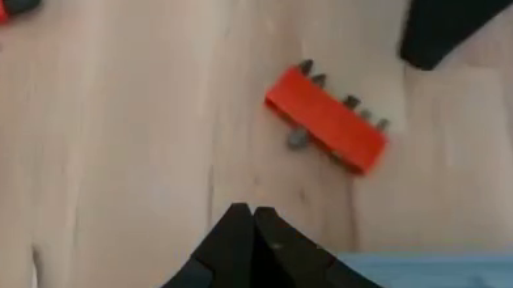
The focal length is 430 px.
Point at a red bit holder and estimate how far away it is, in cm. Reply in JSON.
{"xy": [304, 104], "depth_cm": 16.4}
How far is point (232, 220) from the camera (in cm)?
9.2
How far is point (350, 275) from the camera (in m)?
0.068
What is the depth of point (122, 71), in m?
0.170
